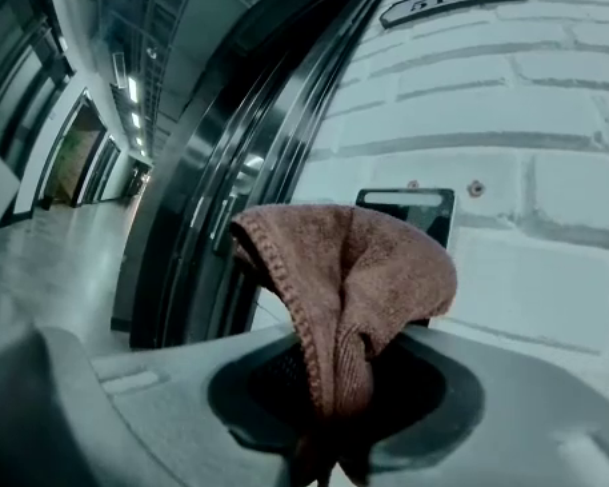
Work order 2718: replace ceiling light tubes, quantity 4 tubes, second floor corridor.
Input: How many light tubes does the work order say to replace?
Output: The work order says to replace 4 tubes.
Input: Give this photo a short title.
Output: Brown cloth in a hallway
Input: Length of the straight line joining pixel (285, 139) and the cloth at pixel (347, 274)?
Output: 8.5 inches
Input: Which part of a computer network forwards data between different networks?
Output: A router
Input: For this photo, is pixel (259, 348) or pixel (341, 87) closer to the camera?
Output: pixel (259, 348)
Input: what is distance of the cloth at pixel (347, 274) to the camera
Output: 3.3 inches
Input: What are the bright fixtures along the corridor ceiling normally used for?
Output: Lighting the corridor
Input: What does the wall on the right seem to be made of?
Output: It seems to be made of bricks or blocks painted a pale colour.
